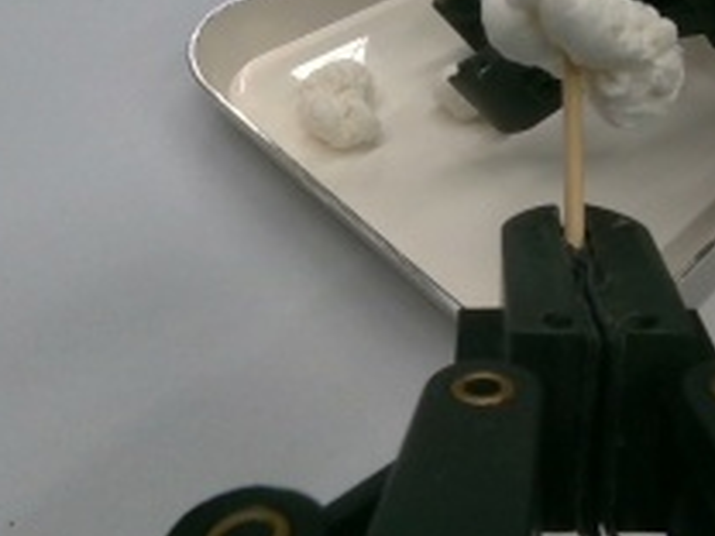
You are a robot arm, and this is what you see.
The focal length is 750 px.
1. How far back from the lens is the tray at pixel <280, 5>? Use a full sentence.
The z-distance from the camera to the tray at pixel <280, 5> is 23.3 cm.
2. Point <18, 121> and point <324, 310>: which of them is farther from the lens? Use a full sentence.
In terms of distance to the camera, between point <18, 121> and point <324, 310> the larger belongs to point <18, 121>.
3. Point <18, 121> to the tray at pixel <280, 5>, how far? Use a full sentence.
The vector from point <18, 121> to the tray at pixel <280, 5> has a length of 8.0 cm.
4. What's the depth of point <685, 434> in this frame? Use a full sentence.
The camera sees point <685, 434> at a depth of 6.5 cm.
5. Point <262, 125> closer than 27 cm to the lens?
yes
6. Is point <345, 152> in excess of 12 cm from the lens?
yes
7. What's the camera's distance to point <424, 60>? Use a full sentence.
The range from the camera to point <424, 60> is 23.6 cm.
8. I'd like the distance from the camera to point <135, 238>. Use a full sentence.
The distance between the camera and point <135, 238> comes out to 19.5 cm.
